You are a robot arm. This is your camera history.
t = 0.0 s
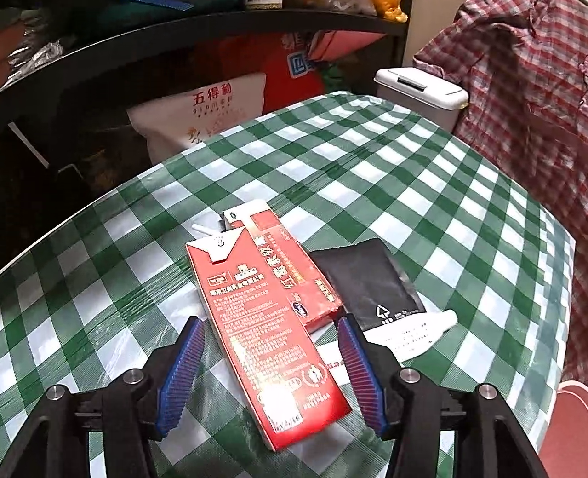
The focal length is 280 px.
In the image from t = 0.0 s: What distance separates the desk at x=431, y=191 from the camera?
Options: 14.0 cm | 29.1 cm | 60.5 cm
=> 29.1 cm
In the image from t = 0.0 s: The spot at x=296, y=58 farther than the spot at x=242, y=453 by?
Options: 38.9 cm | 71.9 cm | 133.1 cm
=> 38.9 cm
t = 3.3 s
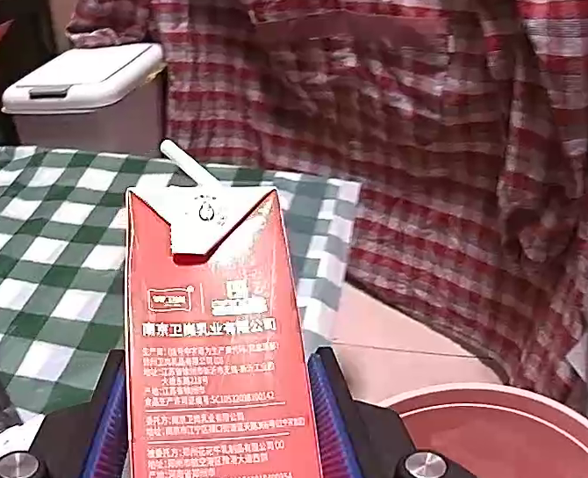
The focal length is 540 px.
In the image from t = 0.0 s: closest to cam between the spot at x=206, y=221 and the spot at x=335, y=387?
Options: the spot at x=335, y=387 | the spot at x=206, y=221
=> the spot at x=335, y=387
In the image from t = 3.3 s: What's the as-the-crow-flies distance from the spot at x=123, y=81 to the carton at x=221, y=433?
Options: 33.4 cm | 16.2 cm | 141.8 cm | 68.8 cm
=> 68.8 cm
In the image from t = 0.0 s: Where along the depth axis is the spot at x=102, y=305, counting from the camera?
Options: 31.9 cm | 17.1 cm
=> 17.1 cm
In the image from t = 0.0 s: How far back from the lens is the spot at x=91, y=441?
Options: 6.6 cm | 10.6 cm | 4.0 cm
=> 10.6 cm
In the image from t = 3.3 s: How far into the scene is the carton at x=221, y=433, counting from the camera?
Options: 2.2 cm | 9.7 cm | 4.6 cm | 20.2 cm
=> 9.7 cm
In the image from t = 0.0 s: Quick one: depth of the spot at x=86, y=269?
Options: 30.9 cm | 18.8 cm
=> 18.8 cm
